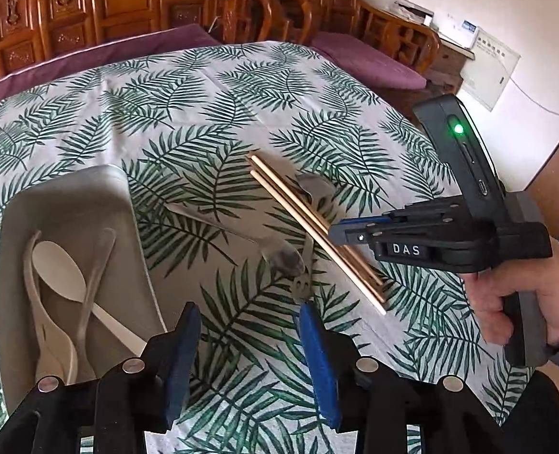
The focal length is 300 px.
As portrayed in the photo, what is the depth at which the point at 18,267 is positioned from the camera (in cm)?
17.1

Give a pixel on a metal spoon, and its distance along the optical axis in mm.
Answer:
(279, 255), 262 mm

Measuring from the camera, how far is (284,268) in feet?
0.84

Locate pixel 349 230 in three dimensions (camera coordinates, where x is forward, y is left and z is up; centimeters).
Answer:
(24.5, -5.9, -0.3)

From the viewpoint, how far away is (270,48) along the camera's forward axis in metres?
0.60

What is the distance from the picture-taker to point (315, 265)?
26.3 cm

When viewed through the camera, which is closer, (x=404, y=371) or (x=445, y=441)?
(x=445, y=441)

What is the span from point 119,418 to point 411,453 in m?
0.23

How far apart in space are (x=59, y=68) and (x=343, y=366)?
108.2cm

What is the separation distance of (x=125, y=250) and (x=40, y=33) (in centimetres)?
113.7

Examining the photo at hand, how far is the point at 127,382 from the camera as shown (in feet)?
0.21

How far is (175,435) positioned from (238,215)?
20.1 cm

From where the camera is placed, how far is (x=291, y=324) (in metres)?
0.23

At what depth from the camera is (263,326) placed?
0.719 feet

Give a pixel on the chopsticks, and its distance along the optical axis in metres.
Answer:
[311, 224], 0.280 metres

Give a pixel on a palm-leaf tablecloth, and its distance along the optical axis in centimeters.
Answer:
[180, 111], 37.4 centimeters

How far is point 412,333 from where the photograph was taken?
0.24 metres

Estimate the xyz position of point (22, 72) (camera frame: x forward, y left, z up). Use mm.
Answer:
(641, 895, 572)

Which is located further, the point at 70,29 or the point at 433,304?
the point at 70,29

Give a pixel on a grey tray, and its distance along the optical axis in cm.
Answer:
(10, 293), 14.8 cm
